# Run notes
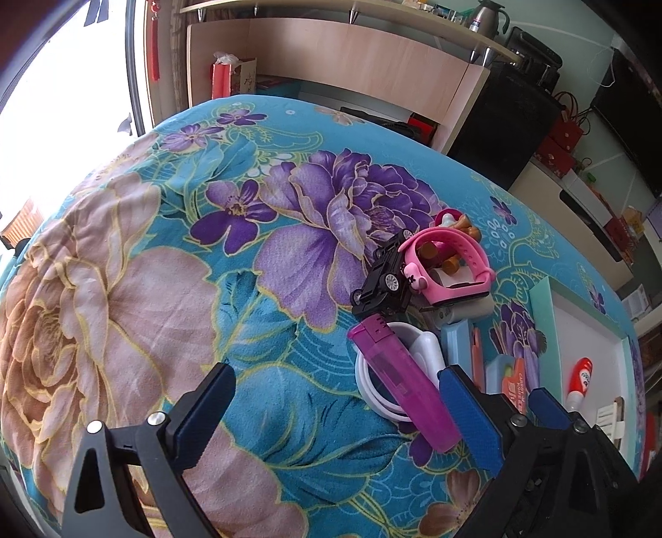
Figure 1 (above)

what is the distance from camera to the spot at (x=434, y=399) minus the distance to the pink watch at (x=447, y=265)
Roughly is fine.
roughly -2 inches
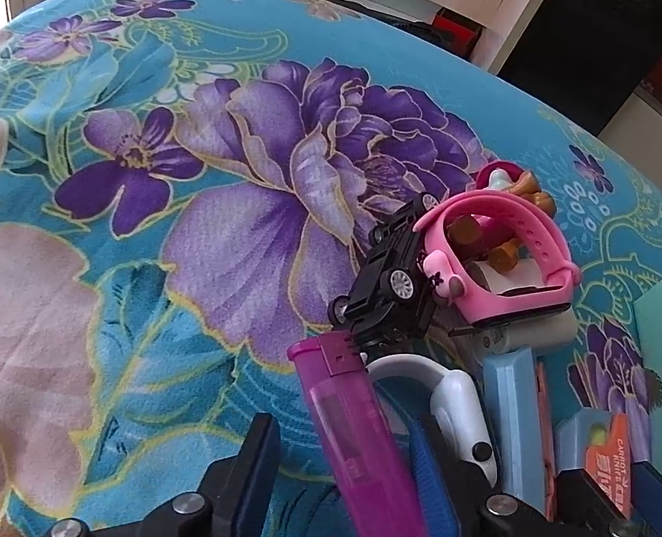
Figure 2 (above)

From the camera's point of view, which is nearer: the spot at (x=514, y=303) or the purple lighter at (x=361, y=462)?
the purple lighter at (x=361, y=462)
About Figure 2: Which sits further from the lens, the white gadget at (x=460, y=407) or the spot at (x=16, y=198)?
the spot at (x=16, y=198)
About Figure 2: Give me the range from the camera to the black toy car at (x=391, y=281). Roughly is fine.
roughly 5 inches
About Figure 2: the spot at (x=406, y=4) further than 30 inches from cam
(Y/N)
Y
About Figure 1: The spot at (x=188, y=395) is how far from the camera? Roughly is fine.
roughly 3 inches
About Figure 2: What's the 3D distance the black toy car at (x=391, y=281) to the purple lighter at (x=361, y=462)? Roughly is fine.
roughly 2 inches
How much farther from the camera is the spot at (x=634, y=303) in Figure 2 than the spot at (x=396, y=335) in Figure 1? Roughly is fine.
3 inches
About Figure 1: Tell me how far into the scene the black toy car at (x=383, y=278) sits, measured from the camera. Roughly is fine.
roughly 6 inches
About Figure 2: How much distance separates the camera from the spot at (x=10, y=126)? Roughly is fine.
roughly 6 inches
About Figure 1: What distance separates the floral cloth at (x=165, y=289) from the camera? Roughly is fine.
roughly 5 inches
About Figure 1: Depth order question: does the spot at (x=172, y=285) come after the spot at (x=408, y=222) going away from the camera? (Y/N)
N
